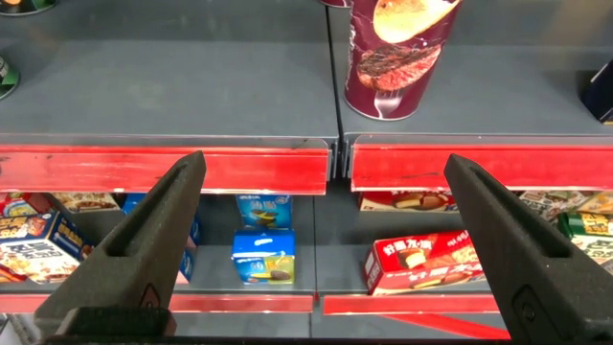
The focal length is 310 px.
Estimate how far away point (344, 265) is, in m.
0.600
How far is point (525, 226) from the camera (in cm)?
8.8
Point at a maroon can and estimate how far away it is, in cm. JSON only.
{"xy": [400, 28], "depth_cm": 20.0}
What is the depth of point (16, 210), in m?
0.568
